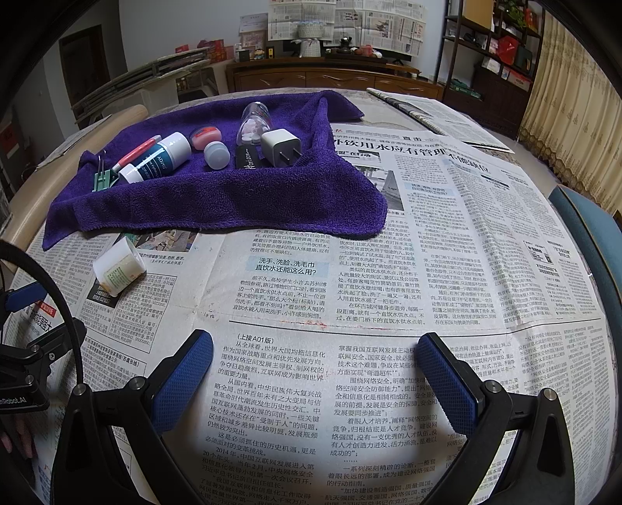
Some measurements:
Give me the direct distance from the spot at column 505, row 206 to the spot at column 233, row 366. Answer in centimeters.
Somewhere around 27.5 centimeters.

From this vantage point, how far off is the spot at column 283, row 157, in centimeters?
About 18.1 centimeters from the camera.

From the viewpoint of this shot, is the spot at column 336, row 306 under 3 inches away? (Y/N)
N

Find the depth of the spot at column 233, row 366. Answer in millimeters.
105 millimeters from the camera.

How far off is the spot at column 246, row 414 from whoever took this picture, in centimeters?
About 9.2 centimeters.

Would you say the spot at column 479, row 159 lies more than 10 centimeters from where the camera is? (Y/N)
Y

